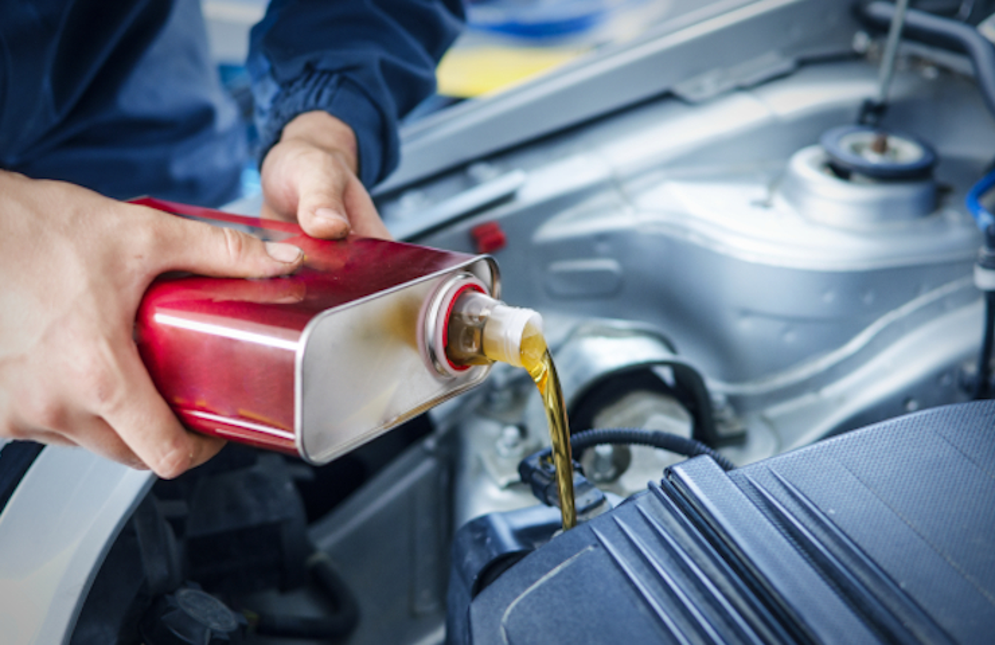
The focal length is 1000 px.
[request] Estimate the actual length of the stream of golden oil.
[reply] ~9.7 cm
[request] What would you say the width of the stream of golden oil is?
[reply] ~0.8 cm
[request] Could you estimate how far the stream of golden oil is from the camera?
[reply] ~47.6 cm
